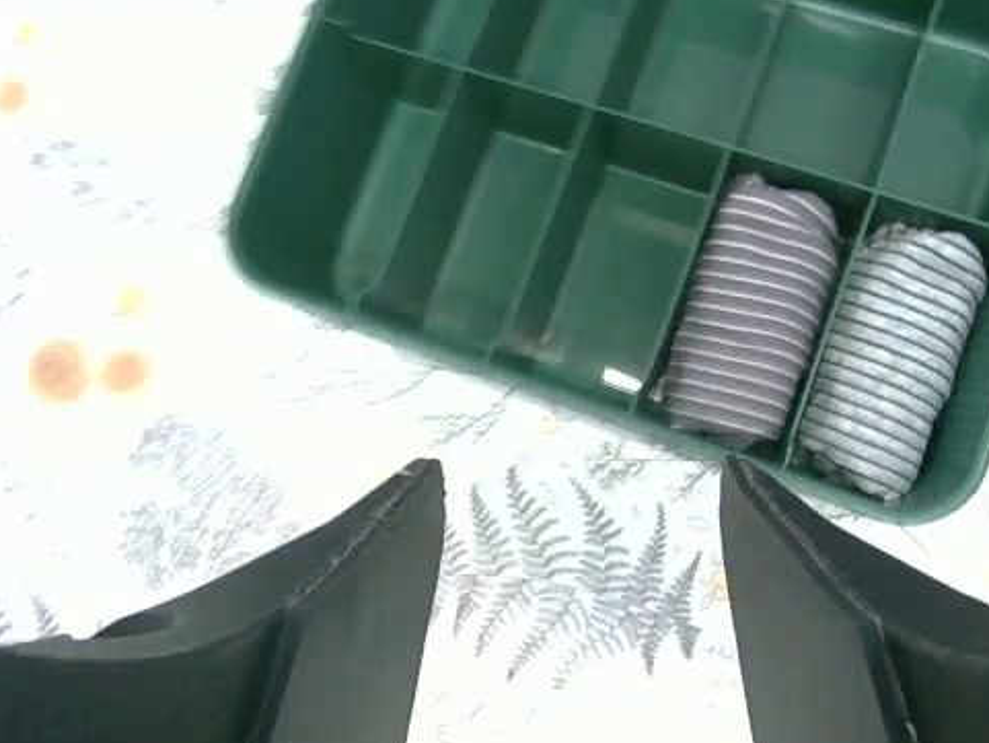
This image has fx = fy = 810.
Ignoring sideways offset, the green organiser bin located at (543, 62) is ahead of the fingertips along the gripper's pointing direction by 296 millimetres.
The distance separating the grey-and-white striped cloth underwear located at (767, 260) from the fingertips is 192 millimetres.
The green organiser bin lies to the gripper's left.
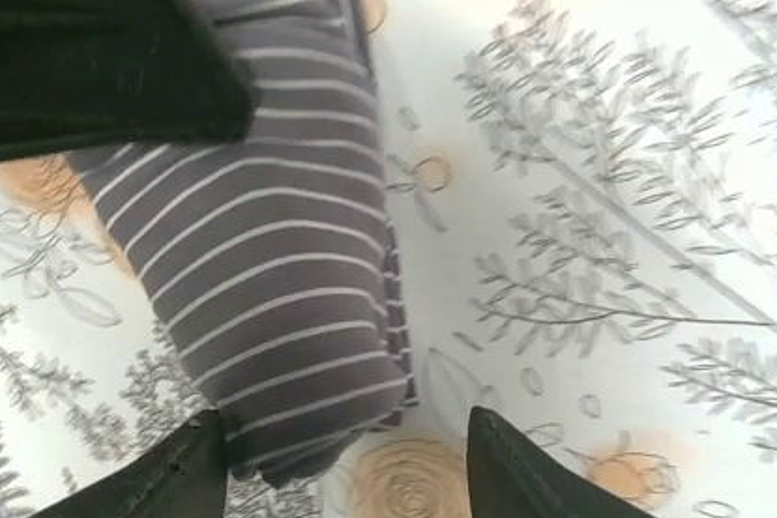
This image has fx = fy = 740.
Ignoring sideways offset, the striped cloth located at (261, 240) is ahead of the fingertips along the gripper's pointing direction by 27 millimetres.
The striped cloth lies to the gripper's left.
